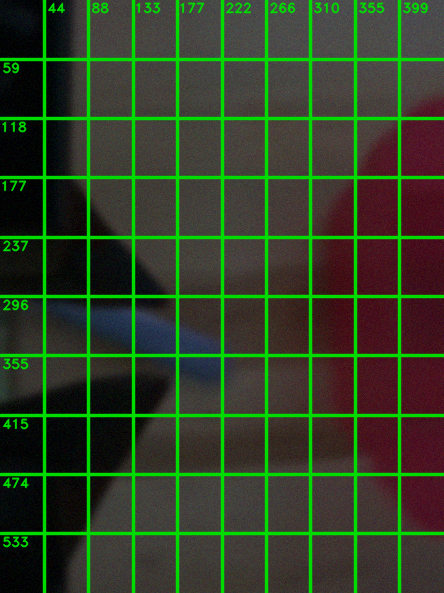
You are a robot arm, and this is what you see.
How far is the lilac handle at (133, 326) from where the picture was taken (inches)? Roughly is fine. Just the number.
6

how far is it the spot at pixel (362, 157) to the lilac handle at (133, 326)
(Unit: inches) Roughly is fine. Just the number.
5

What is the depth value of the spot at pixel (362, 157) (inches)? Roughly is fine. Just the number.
7

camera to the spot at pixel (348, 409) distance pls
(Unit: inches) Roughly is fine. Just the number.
7

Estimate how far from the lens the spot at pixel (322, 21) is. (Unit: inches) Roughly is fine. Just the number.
7

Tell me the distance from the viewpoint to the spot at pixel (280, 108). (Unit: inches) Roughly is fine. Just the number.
7

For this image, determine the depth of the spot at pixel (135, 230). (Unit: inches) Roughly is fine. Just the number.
7

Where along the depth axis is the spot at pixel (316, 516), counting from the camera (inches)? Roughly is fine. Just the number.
7

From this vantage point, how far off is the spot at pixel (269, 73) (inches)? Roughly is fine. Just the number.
7

